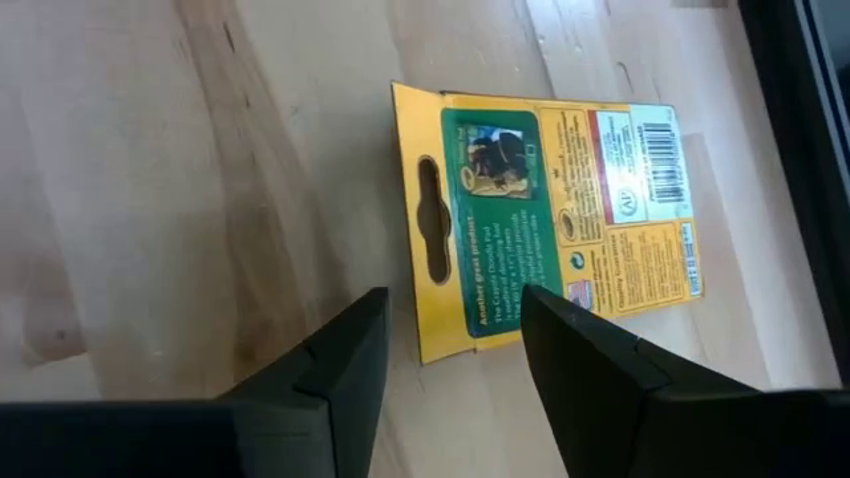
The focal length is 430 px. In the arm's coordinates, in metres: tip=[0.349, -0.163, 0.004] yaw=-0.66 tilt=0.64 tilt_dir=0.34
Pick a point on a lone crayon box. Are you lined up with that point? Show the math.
Lone crayon box: pixel (547, 219)
Spot straight below the gripper: (463, 309)
Error right in the image ~ 0.029 m
Error up in the image ~ 0.025 m
Image right, in the arm's axes = (cos(yaw), sin(yaw)) = (cos(-0.66), sin(-0.66)) = (0.790, -0.613)
Image up, in the arm's axes = (-sin(yaw), cos(yaw)) = (0.613, 0.790)
Move = error right * image right + error up * image up = 0.029 * (0.790, -0.613) + 0.025 * (0.613, 0.790) = (0.038, 0.002) m
Goal = tip + move = (0.349, -0.163) + (0.038, 0.002) = (0.387, -0.161) m
Length of the move = sqrt(0.038**2 + 0.002**2) = 0.038 m
Lined up (within 0.02 m)? 0.038 >= 0.02, so no
